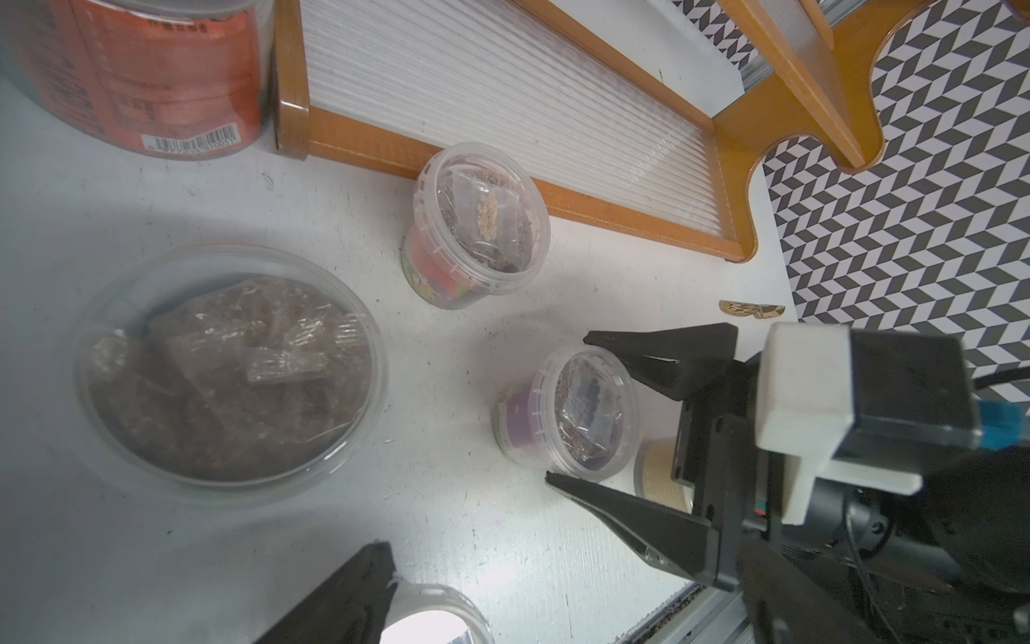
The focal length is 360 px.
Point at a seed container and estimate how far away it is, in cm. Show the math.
Pixel: (568, 412)
Edges: (536, 373), (615, 474)
Size in pixels = sqrt((615 - 536)**2 + (474 - 373)**2) = 128 px
True size ~ 6.4 cm
Depth = focal length * true size / size in pixels = 360 * 6.4 / 128 = 18.0 cm
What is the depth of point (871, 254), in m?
0.59
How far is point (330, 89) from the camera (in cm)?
21.1
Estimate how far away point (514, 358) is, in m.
0.25
